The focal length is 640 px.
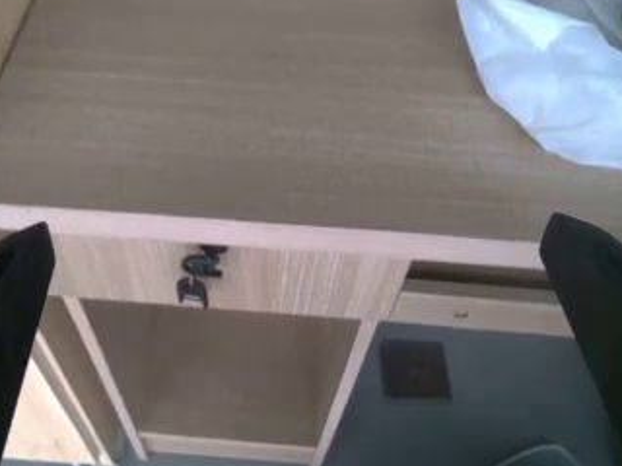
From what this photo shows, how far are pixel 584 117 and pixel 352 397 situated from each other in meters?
0.748

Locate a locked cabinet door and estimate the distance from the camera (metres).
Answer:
(195, 276), 0.452 metres

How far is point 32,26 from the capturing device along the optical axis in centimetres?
49.4

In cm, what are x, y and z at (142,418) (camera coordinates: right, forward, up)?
(-24.4, 89.8, -27.2)

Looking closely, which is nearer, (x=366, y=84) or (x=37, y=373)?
(x=366, y=84)

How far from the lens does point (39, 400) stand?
2.271 feet

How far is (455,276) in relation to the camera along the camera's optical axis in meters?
0.518

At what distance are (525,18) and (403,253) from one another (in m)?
0.173

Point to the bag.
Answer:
[605, 72]

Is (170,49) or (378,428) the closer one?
(170,49)

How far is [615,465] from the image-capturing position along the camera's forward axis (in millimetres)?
1070

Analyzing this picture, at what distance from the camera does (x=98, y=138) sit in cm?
43.3

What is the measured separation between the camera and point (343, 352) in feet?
2.313

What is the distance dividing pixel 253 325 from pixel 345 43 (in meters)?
0.587

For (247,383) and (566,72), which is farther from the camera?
(247,383)

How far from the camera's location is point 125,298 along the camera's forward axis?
1.680ft

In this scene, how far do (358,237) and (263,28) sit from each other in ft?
0.686

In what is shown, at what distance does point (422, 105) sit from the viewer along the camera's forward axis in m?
0.485

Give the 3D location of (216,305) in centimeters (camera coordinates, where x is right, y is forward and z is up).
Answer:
(-7.6, 51.2, -6.0)
